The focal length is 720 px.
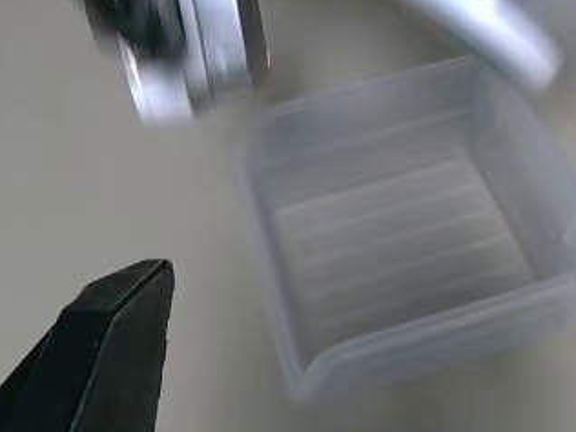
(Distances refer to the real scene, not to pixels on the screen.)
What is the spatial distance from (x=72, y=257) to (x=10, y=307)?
2.8 centimetres

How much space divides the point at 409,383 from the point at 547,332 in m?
0.050

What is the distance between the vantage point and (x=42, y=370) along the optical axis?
0.091 m

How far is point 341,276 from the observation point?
0.831 ft

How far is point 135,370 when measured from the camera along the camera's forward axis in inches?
4.16

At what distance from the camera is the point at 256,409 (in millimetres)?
229

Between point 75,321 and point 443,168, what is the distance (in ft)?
0.660

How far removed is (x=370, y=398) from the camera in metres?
0.226

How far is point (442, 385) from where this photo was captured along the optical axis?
22.6 centimetres

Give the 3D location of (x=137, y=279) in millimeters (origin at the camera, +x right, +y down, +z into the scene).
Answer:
(-23, 10, 113)

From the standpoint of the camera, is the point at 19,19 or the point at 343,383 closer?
the point at 343,383

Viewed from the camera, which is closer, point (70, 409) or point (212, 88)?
point (70, 409)

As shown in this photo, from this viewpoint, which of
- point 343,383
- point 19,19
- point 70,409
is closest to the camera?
point 70,409

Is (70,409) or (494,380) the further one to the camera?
(494,380)

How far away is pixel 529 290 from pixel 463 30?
98mm

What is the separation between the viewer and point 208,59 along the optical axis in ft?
0.570

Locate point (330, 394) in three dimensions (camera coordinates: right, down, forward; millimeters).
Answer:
(14, 58, 229)

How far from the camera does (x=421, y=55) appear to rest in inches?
12.55

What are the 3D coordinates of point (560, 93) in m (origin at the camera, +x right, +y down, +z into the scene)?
(0.113, -0.051, 0.295)

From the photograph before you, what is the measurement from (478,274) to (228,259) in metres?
0.090

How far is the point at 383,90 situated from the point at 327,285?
0.278 feet

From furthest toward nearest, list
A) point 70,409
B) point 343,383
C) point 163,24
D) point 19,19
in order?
point 19,19, point 343,383, point 163,24, point 70,409

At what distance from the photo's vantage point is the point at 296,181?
0.282 m
